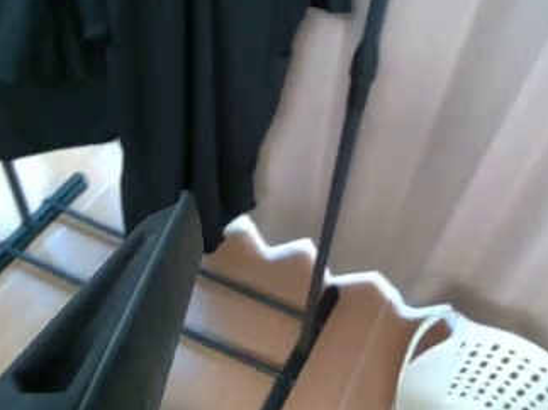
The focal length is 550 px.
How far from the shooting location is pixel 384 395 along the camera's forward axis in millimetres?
1188

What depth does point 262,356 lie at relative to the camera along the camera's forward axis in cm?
122.5

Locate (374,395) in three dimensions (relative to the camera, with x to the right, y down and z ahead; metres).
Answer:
(0.225, 0.431, 1.187)

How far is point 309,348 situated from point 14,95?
2.589 feet

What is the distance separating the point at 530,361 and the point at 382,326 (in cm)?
37.1

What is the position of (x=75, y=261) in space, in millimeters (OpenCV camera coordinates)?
(-462, 137, 1359)

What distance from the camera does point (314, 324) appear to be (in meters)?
1.268

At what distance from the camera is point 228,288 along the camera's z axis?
4.344 ft

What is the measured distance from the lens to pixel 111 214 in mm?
1443

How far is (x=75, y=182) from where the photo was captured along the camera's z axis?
1.498 meters

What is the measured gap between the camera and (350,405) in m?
1.171

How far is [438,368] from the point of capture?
111.1 centimetres

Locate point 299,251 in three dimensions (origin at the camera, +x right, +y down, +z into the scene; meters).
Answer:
(0.068, 0.121, 1.410)

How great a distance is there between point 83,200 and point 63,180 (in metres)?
0.089

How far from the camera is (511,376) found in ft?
3.500
